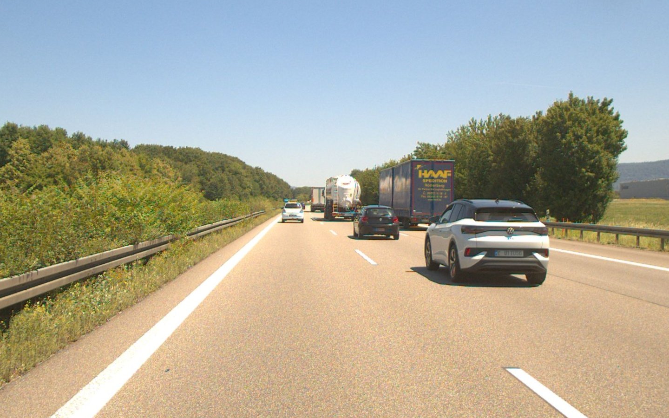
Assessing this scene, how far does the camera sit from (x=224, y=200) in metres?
38.5

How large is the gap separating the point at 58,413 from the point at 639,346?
20.0ft

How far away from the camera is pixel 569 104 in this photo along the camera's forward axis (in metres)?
50.9

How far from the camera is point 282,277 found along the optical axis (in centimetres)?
1523

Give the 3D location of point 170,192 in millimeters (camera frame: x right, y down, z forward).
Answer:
(-4398, -406, 20013)

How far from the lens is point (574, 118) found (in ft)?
166

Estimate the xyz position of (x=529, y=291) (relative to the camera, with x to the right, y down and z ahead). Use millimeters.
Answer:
(3473, 1400, 13517)

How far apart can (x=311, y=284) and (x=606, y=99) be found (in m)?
43.5

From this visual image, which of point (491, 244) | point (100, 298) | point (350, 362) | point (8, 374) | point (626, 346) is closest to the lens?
point (8, 374)

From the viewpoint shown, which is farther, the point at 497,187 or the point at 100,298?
the point at 497,187

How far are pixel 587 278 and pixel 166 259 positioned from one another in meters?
8.99

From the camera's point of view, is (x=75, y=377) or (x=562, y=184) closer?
(x=75, y=377)

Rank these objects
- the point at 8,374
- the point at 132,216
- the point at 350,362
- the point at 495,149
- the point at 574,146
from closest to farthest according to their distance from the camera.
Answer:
the point at 8,374
the point at 350,362
the point at 132,216
the point at 574,146
the point at 495,149

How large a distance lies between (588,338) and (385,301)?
3733 mm

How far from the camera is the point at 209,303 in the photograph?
11386 millimetres

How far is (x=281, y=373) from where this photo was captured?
6.83m

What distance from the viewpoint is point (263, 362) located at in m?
7.28

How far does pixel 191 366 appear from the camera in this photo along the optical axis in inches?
276

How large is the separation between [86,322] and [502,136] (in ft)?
190

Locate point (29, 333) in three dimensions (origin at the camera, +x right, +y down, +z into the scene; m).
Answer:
(-3.08, 1.20, 7.51)

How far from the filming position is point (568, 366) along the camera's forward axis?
728 centimetres

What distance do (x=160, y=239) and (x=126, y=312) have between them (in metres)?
6.26

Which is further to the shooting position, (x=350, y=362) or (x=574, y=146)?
(x=574, y=146)
